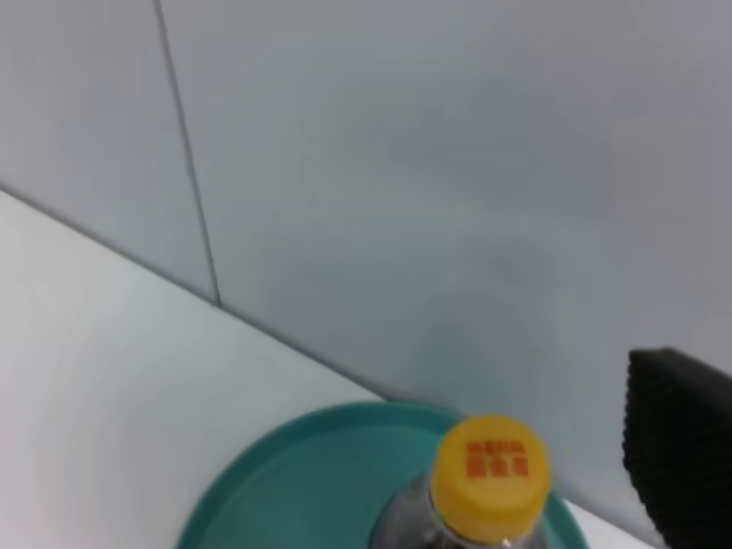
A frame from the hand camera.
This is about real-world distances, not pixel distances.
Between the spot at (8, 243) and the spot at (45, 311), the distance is 6 cm.
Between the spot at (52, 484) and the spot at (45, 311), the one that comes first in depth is the spot at (52, 484).
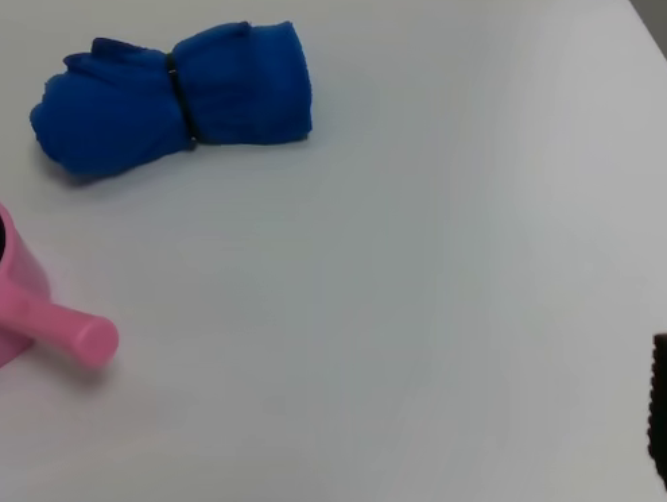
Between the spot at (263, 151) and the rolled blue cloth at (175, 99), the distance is 5 cm.
